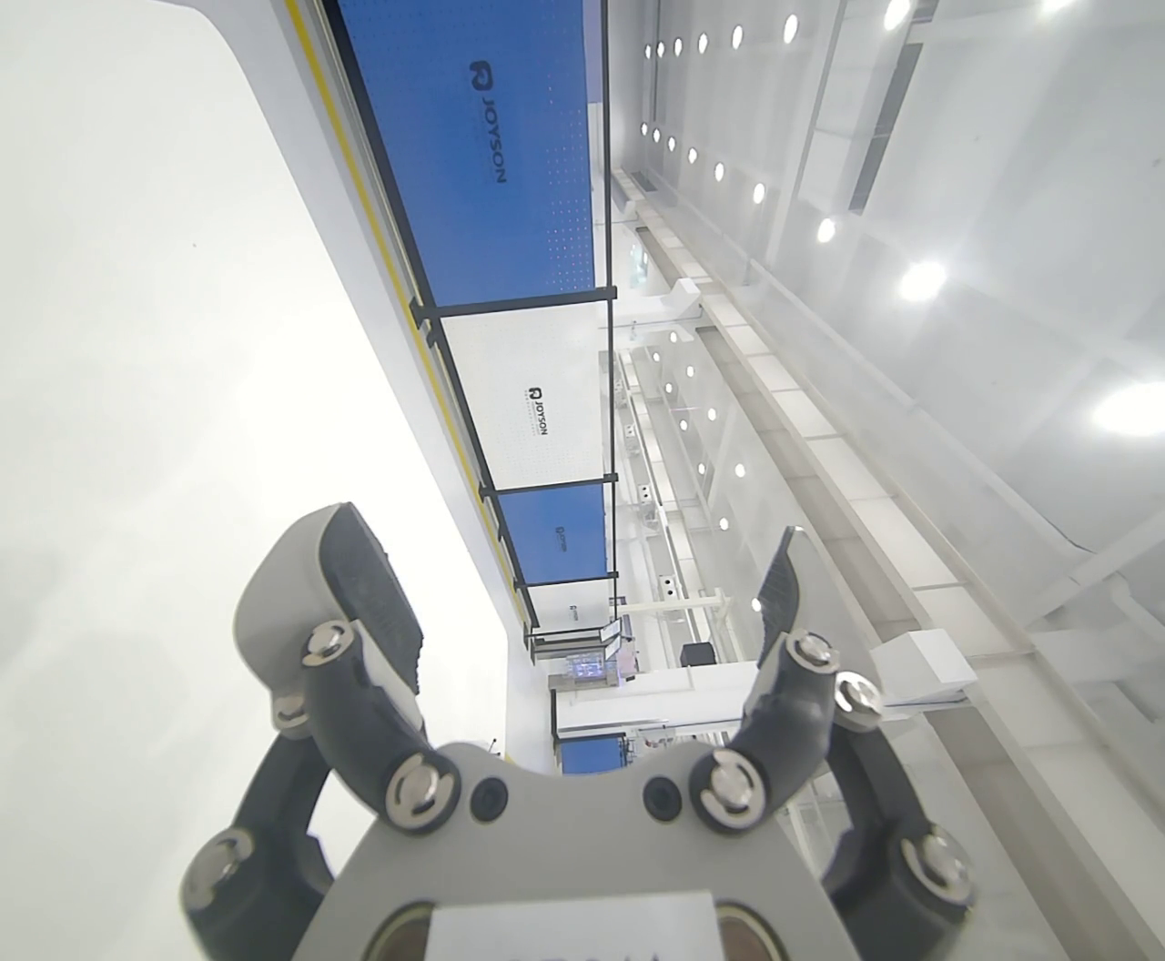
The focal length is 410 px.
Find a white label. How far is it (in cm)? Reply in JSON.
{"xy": [637, 925], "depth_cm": 4.5}
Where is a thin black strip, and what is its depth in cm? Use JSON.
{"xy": [596, 295], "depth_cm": 207.6}
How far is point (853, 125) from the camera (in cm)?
323.2
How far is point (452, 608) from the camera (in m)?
0.63
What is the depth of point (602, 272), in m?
2.07
